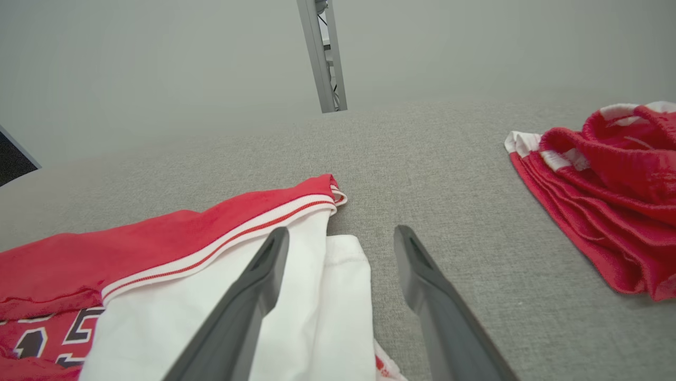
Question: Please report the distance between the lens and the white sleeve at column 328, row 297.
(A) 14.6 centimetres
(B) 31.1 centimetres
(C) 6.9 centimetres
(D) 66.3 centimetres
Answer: (A) 14.6 centimetres

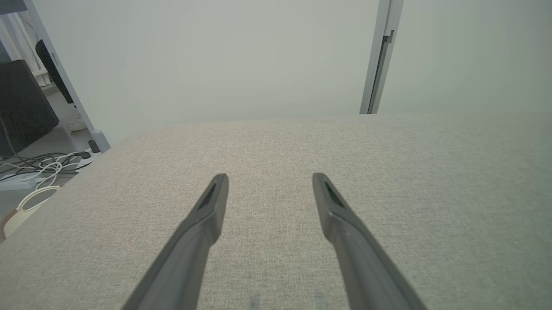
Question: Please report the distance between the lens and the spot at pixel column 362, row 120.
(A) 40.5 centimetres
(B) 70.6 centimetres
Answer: (A) 40.5 centimetres

